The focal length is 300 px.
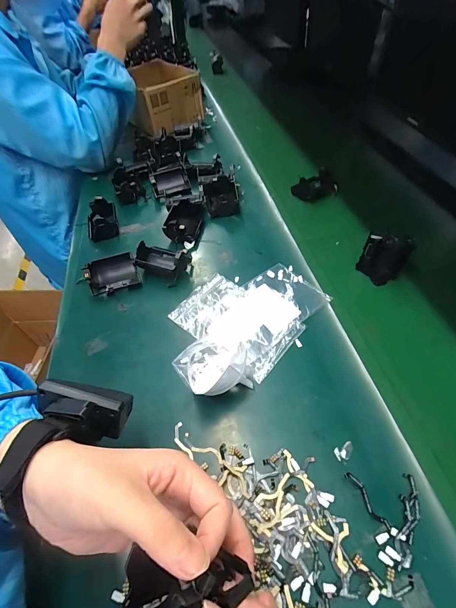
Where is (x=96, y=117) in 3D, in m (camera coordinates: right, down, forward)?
(-0.285, -0.402, 0.662)

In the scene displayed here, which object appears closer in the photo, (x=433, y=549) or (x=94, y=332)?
(x=433, y=549)

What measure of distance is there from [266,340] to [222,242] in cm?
20.4

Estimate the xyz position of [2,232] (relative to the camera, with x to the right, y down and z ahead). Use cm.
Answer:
(-175.3, -54.6, 232.9)

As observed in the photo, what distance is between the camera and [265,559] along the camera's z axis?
0.747 feet

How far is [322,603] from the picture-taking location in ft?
0.70

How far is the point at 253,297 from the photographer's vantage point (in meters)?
0.41

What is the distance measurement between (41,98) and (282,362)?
2.191 feet

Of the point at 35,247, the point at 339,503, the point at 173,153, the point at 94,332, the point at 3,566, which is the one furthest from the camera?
the point at 35,247

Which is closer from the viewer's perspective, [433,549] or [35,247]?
[433,549]

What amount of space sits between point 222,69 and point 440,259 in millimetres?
1018

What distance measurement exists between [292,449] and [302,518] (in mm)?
55

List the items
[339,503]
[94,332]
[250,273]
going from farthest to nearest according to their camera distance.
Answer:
[250,273], [94,332], [339,503]

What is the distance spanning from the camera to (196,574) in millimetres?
139

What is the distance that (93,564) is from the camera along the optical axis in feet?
0.75

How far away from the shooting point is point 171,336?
1.244ft

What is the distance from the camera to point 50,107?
58.1 centimetres

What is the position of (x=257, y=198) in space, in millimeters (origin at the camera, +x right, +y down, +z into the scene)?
(54, -195, 564)

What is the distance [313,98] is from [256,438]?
1067 millimetres

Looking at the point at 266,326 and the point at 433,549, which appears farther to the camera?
the point at 266,326

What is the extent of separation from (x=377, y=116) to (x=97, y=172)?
2.066 ft

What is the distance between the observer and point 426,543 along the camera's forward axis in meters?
0.23

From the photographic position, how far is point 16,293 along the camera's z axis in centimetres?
105.0
